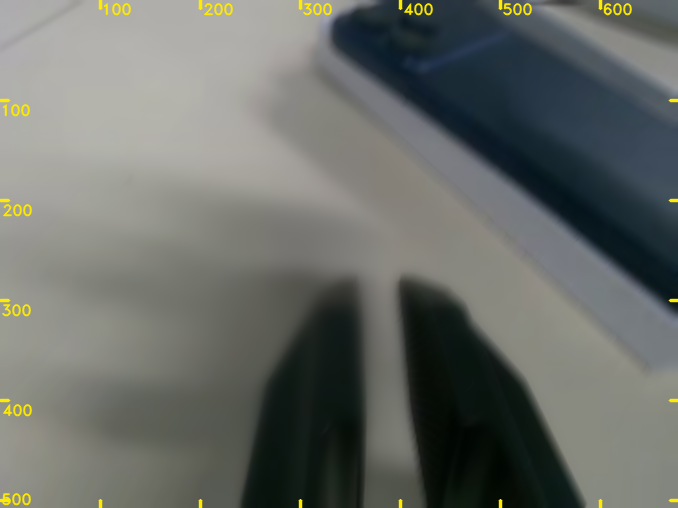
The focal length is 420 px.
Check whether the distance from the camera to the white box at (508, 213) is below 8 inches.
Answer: Yes
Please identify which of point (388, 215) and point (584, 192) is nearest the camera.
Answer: Point (584, 192)
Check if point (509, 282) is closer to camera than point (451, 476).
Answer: No
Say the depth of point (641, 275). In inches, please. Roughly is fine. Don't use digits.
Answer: Four inches
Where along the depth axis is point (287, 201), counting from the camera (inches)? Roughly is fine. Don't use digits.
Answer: Five inches
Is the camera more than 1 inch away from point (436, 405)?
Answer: Yes
